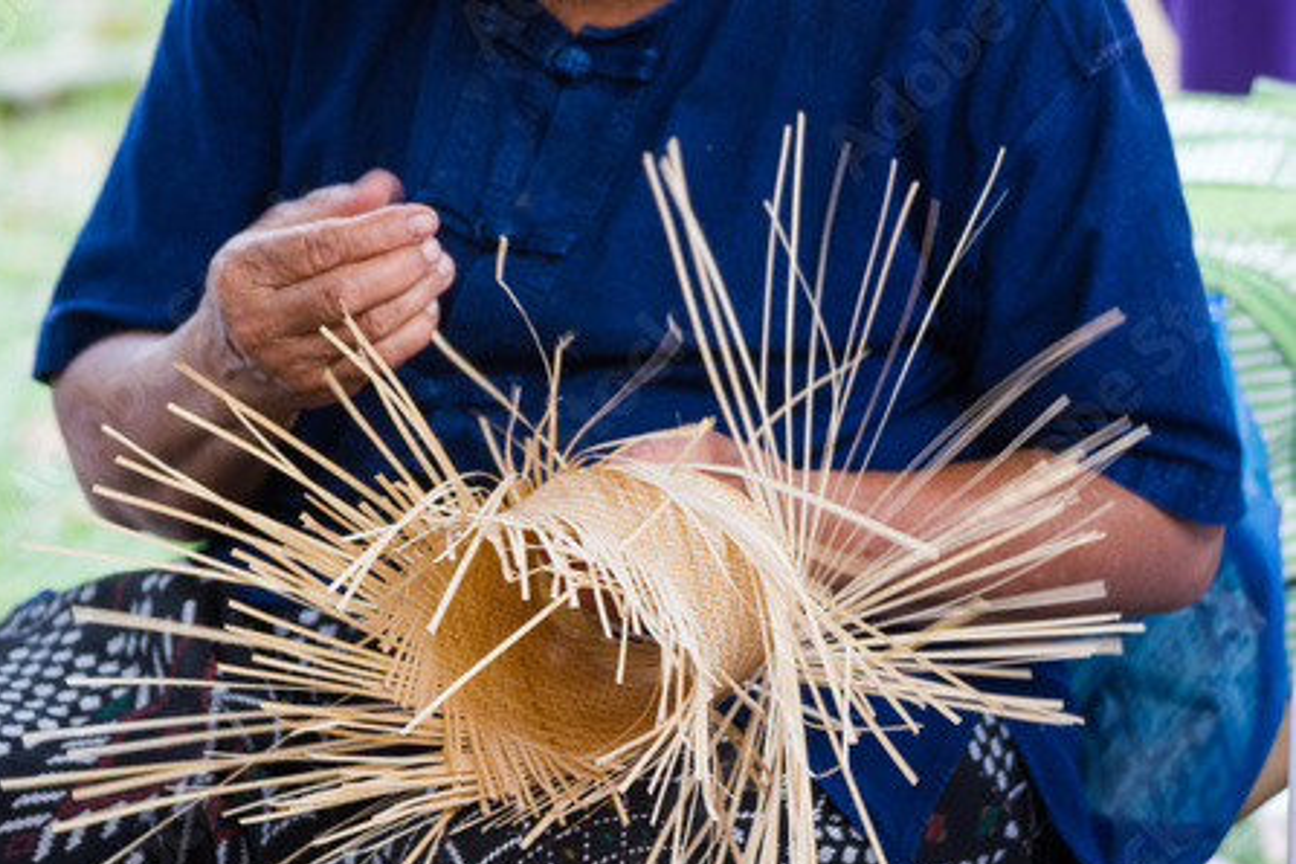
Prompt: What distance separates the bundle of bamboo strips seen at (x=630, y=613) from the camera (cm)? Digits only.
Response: 105.0

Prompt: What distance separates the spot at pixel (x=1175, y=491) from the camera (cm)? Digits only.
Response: 114.3

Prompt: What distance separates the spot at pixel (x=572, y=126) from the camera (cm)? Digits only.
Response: 120.7

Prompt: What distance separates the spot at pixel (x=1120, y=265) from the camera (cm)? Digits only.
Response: 113.1

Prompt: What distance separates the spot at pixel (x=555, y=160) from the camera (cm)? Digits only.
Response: 120.8

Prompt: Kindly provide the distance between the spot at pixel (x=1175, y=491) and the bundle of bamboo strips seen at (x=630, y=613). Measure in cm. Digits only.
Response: 25.4

